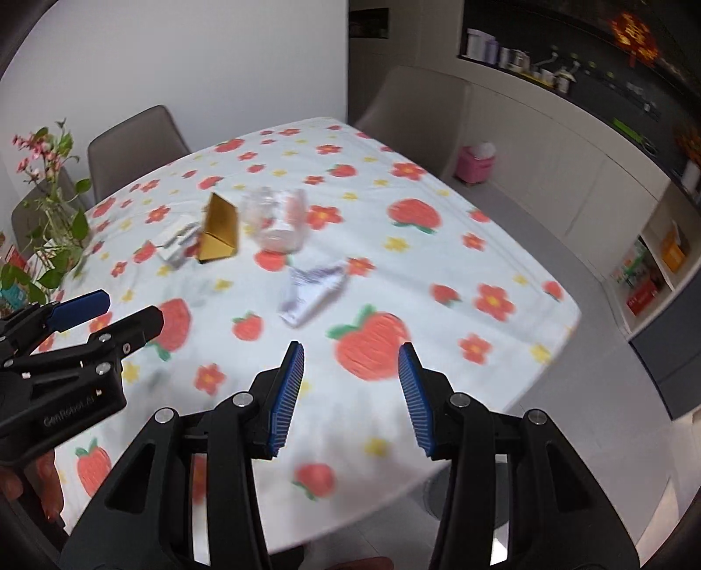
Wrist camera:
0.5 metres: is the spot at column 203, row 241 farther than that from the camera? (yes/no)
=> No
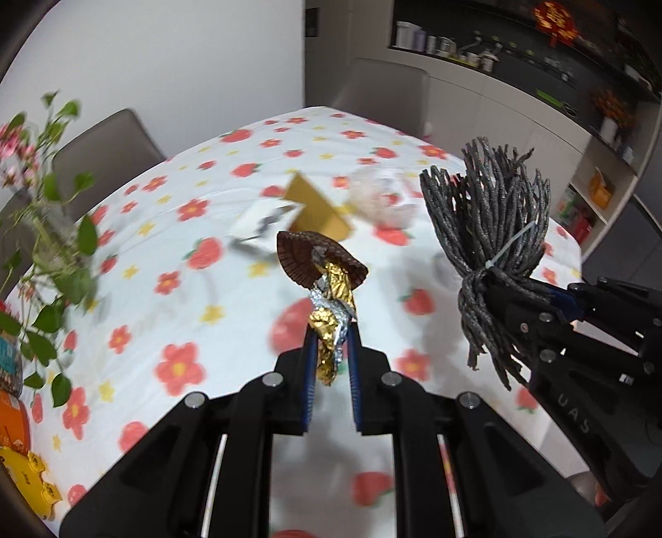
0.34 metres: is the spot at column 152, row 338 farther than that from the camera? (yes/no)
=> No
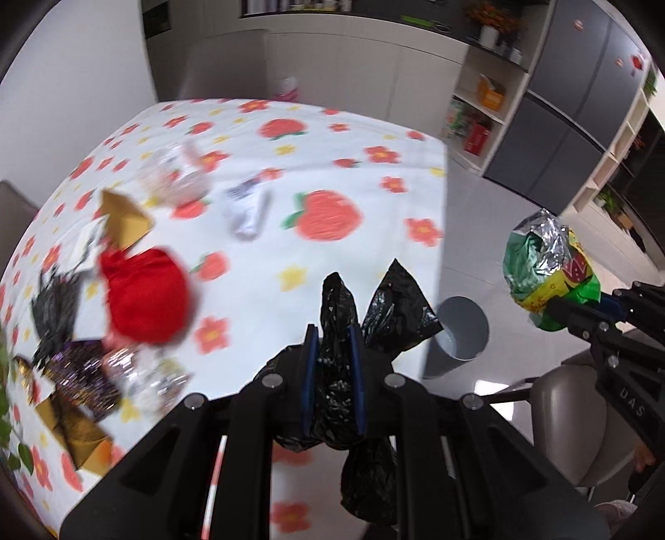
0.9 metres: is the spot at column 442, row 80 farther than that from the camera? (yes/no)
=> Yes
